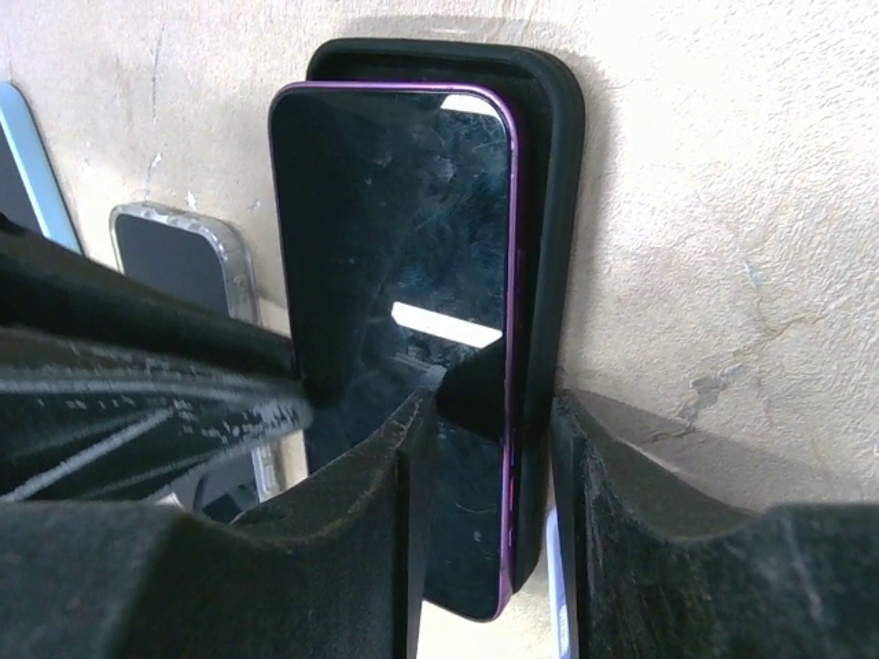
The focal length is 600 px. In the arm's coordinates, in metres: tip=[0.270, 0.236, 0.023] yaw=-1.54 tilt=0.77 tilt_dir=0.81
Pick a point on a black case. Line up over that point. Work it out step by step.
Black case: pixel (523, 74)
Going straight down, the gripper lands at: (493, 400)
Error right in the image ≈ 0.007 m
Error up in the image ≈ 0.075 m
Image right, in the arm's axes = (cos(yaw), sin(yaw)) = (cos(-1.54), sin(-1.54)) = (0.031, -1.000)
Image up, in the arm's axes = (-sin(yaw), cos(yaw)) = (1.000, 0.031)
Move = error right × image right + error up × image up = 0.007 × (0.031, -1.000) + 0.075 × (1.000, 0.031) = (0.075, -0.005) m
New position = tip + move = (0.270, 0.236) + (0.075, -0.005) = (0.345, 0.231) m
Length of the move = √(0.075² + (-0.005)²) = 0.075 m
Lined up before the move (within 0.02 m)? 0.075 ≥ 0.02, so no
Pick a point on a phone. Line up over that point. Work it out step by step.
Phone: pixel (393, 151)
Going straight down, the gripper lands at: (493, 400)
Error right in the image ≈ -0.022 m
Error up in the image ≈ 0.059 m
Image right, in the arm's axes = (cos(yaw), sin(yaw)) = (cos(-1.54), sin(-1.54)) = (0.031, -1.000)
Image up, in the arm's axes = (-sin(yaw), cos(yaw)) = (1.000, 0.031)
Move = error right × image right + error up × image up = -0.022 × (0.031, -1.000) + 0.059 × (1.000, 0.031) = (0.058, 0.024) m
New position = tip + move = (0.270, 0.236) + (0.058, 0.024) = (0.328, 0.260) m
Length of the move = √(0.058² + 0.024²) = 0.063 m
Lined up before the move (within 0.02 m)? 0.063 ≥ 0.02, so no
